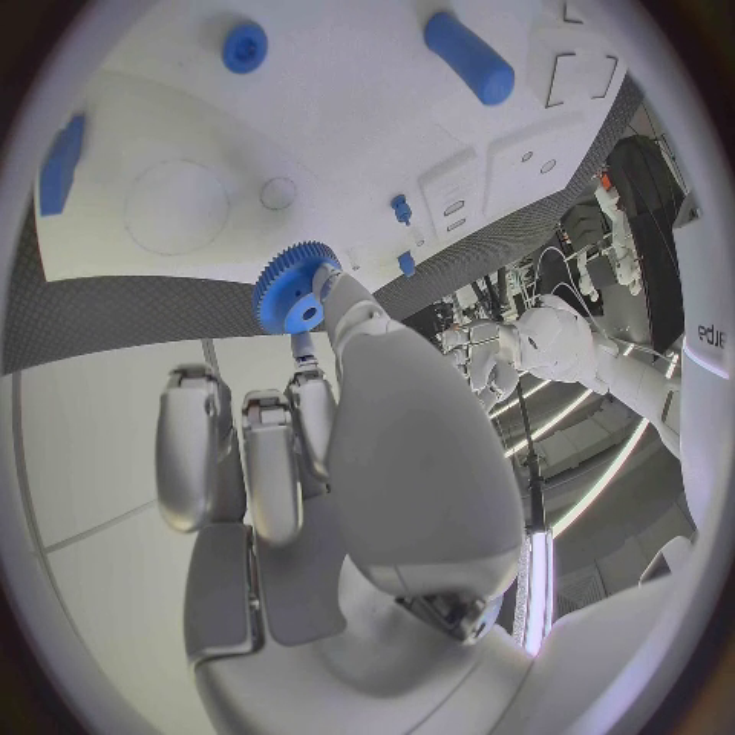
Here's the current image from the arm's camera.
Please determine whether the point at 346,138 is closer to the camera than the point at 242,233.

yes

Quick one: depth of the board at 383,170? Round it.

12 cm.

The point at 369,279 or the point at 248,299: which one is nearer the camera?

The point at 248,299, I think.

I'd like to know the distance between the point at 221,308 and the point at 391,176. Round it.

About 20 cm, straight-line.

